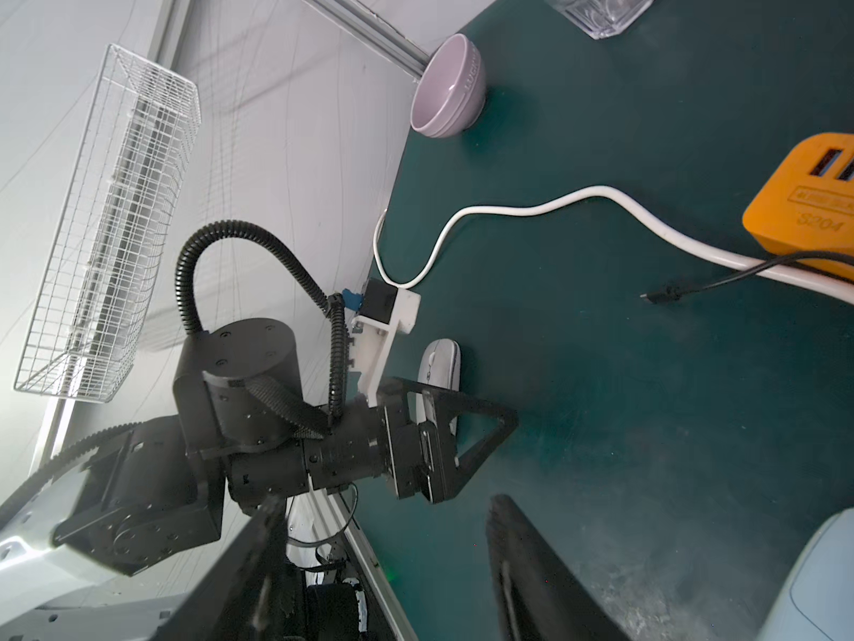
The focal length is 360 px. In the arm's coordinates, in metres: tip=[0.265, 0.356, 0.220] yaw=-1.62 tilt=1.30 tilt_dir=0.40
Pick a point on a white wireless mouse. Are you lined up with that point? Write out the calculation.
White wireless mouse: at (441, 357)
Spot straight below the gripper: (723, 547)
Error right in the image ≈ -0.167 m
Error up in the image ≈ 0.168 m
Image right, in the arm's axes = (cos(yaw), sin(yaw)) = (cos(-1.62), sin(-1.62)) = (-0.049, -0.999)
Image up, in the arm's axes = (-sin(yaw), cos(yaw)) = (0.999, -0.049)
Move = error right × image right + error up × image up = -0.167 × (-0.049, -0.999) + 0.168 × (0.999, -0.049) = (0.176, 0.159) m
Target = tip + move = (0.265, 0.356) + (0.176, 0.159) = (0.441, 0.515) m
Distance to move = √(0.176² + 0.159²) = 0.237 m
Lined up (within 0.02 m)? 0.237 ≥ 0.02, so no
